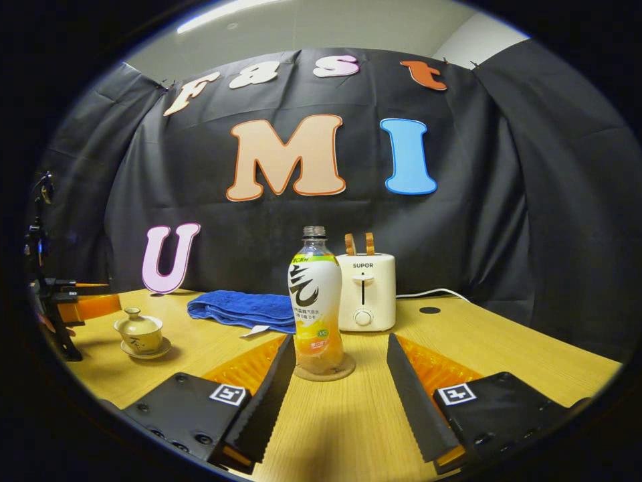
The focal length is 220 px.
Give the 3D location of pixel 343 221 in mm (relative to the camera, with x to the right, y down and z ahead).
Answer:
(67, -68, 644)

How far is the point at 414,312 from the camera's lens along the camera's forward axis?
47.2cm

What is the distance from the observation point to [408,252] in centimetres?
59.7

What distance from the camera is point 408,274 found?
0.60 m

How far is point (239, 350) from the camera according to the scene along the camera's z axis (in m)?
0.30

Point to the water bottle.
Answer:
(317,302)

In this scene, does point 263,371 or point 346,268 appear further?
point 346,268

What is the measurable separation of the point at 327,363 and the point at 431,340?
20.1 cm

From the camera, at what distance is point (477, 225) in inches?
21.07

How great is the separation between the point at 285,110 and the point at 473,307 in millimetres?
964

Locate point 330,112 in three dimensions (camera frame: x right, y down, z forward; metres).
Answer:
(0.020, -0.524, 0.647)

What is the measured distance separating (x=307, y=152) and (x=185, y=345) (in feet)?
2.19

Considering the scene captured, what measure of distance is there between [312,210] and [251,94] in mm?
652

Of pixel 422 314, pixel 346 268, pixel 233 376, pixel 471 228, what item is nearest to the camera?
pixel 233 376

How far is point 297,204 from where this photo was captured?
65.2cm

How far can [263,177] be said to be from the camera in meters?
0.66

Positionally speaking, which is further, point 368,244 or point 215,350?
point 368,244

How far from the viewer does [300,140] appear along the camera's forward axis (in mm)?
642
